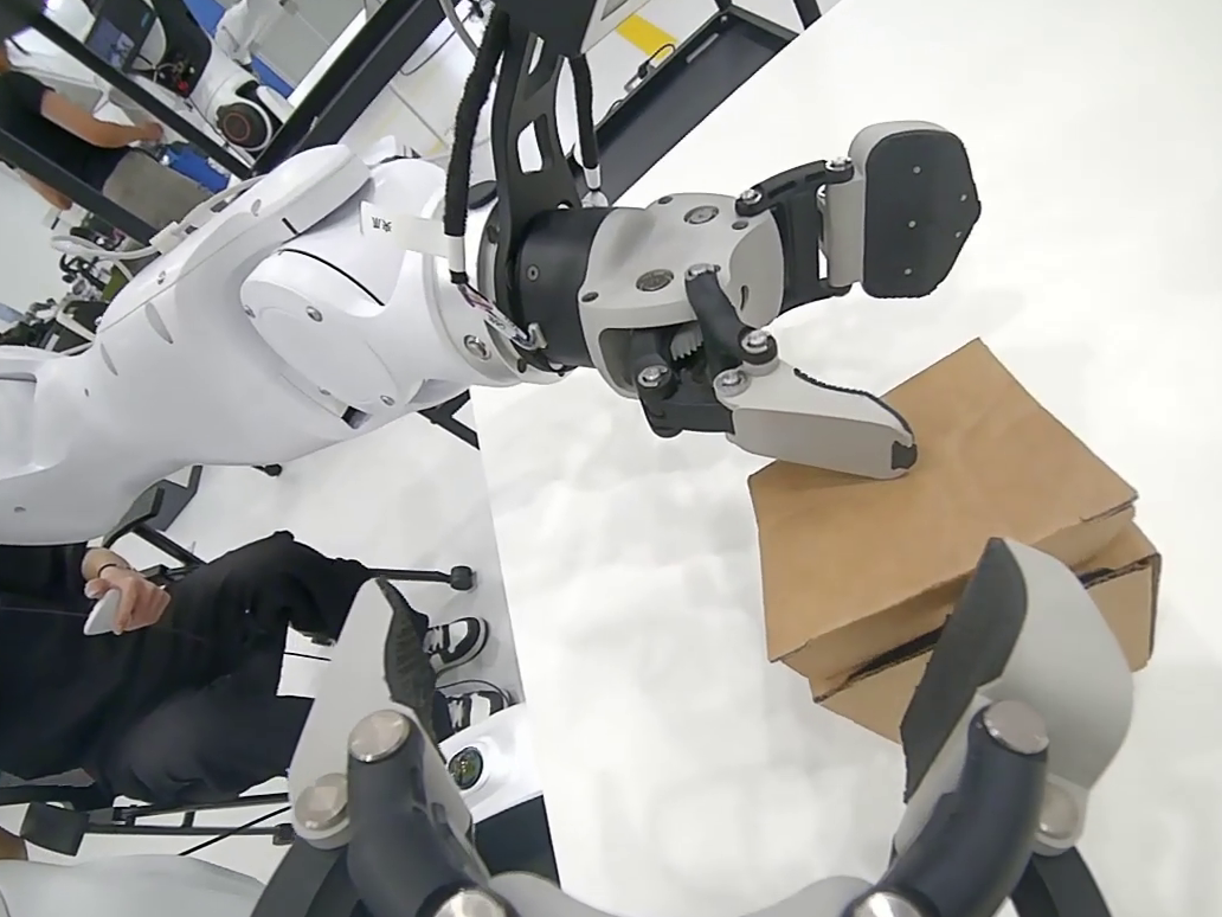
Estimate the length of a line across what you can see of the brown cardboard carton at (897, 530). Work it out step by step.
True size ≈ 8.7 cm
Endpoints: (765, 611), (1066, 429)
Apparent size = √((1066 − 765)² + (611 − 429)²) = 352 px
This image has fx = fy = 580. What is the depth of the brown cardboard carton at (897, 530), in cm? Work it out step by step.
Distance = focal length × true size ÷ apparent size = 580 × 8.7 ÷ 352 = 14.3 cm
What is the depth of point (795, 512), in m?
0.169
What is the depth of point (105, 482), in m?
0.319
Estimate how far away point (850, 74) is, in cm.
37.6
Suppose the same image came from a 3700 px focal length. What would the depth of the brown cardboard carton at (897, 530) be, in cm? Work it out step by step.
Distance = focal length × true size ÷ apparent size = 3700 × 8.7 ÷ 352 = 91.4 cm
